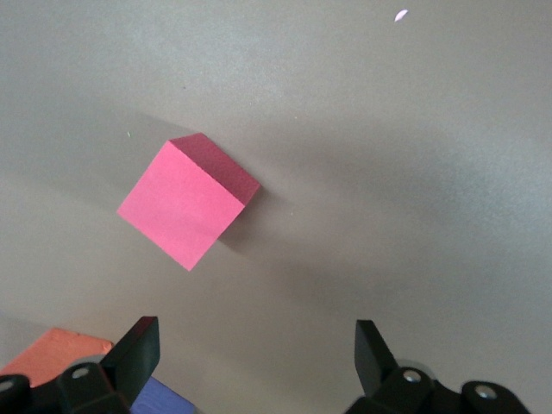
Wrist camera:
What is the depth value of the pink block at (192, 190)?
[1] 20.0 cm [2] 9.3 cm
[1]
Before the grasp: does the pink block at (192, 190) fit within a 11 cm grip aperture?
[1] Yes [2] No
[1]
